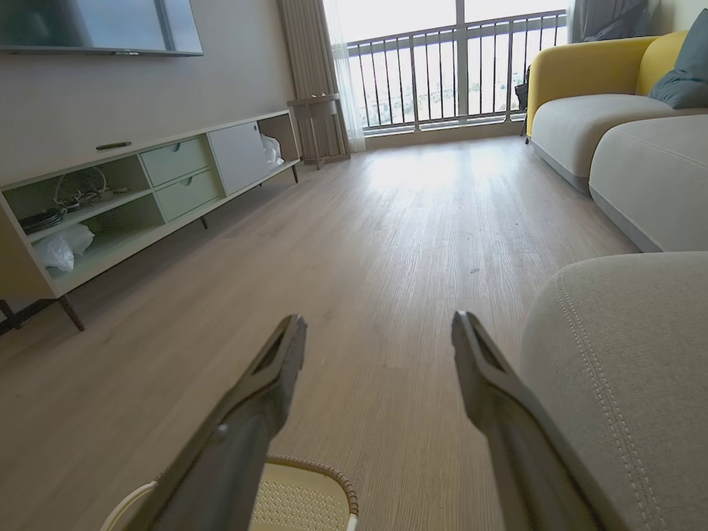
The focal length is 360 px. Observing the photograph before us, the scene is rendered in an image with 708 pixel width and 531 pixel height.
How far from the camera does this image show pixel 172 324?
1204 mm

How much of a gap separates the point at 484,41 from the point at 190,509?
3.79 m

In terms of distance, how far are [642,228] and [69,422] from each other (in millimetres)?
1565

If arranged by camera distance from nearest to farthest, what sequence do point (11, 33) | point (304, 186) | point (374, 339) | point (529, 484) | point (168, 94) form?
point (529, 484) < point (374, 339) < point (11, 33) < point (168, 94) < point (304, 186)

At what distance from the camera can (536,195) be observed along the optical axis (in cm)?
169.8

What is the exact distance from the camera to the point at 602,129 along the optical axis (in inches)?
56.22

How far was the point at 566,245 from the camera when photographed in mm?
1208

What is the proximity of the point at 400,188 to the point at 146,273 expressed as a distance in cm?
138.9

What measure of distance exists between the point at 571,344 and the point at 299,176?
282.8 cm

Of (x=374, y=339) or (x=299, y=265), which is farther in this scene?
(x=299, y=265)

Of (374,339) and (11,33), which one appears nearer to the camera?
(374,339)

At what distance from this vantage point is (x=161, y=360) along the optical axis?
1036 millimetres

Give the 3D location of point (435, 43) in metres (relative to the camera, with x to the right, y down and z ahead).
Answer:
(0.720, -1.956, 3.188)

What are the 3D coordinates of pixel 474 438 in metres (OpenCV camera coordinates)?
(0.209, 0.300, 0.625)

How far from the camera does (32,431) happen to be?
87.4 centimetres

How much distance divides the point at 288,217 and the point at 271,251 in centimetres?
43.2

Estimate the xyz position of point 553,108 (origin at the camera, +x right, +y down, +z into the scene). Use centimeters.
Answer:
(111.3, -87.9, 197.8)

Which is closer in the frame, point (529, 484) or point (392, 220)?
point (529, 484)

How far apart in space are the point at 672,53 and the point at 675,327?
7.107ft

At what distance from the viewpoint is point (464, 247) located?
4.341 ft

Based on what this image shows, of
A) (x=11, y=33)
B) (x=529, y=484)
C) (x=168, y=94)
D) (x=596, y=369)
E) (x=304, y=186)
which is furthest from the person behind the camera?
(x=304, y=186)

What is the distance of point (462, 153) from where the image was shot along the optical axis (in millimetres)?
2767

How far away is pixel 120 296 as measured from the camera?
1.48m
